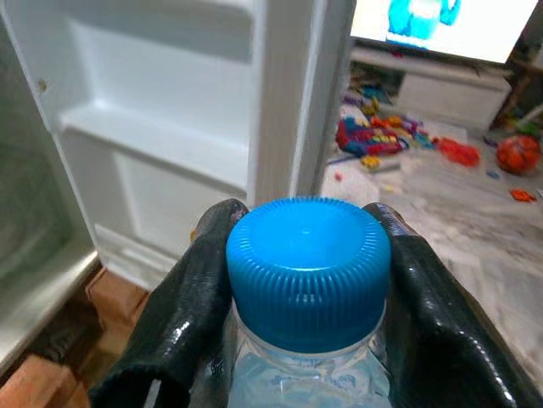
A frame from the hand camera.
How far apart are point (141, 291) and point (23, 60) in real space, point to point? Tell me briefly.
Answer: Close to 54.4 cm.
Point (277, 223) is how far from the camera? Tell me briefly.
Answer: 7.3 cm or so.
Give the depth of point (47, 381) relative to the camera. Tell me briefly.
Answer: Roughly 64.4 cm from the viewpoint.
Distance of point (277, 223) relative to point (414, 276)? Tell me briefly.
Answer: ~2.9 cm
